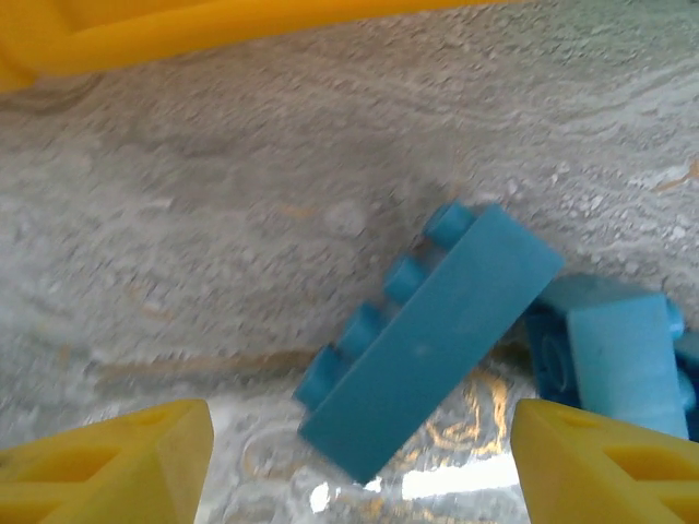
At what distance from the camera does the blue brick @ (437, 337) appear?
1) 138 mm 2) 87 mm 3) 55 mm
2)
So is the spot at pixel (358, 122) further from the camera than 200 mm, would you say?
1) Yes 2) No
2)
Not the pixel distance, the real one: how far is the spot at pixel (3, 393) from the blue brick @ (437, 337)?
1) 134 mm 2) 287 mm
1)
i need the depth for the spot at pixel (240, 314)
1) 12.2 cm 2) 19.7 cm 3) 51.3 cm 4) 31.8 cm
1)
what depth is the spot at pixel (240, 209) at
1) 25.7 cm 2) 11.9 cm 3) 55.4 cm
2)
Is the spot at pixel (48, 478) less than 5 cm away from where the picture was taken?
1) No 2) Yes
1)
